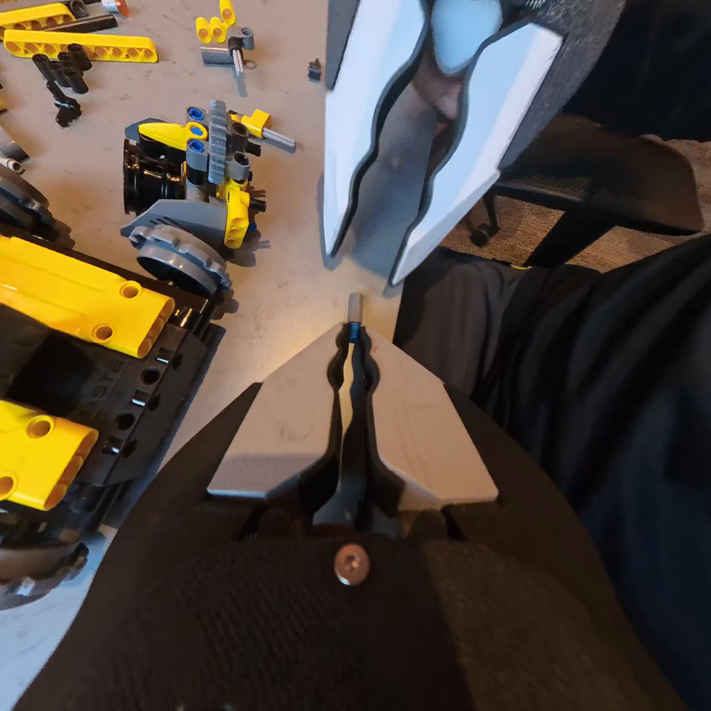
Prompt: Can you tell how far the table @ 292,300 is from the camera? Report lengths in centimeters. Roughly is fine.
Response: 15

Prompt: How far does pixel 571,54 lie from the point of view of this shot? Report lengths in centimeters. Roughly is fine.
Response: 10

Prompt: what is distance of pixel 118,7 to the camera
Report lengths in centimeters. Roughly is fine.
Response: 18

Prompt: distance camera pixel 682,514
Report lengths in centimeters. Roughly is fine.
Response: 13

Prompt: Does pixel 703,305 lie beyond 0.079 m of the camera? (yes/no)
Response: yes

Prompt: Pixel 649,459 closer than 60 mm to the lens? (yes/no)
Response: no

